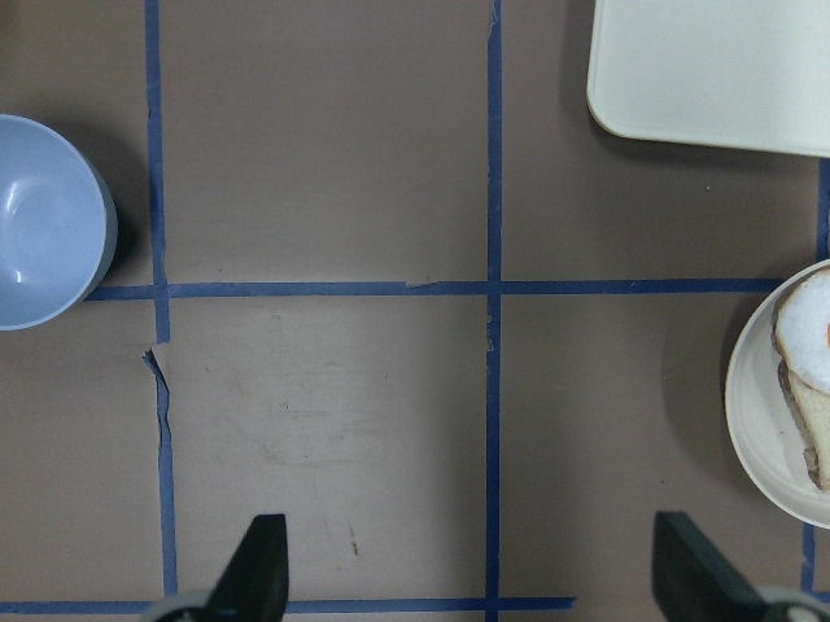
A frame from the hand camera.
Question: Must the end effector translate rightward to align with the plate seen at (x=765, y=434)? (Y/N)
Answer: Y

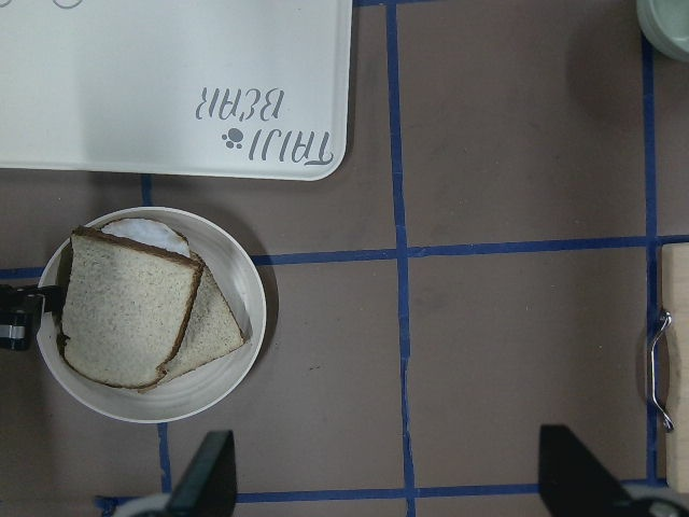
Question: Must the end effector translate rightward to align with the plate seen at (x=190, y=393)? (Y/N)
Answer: N

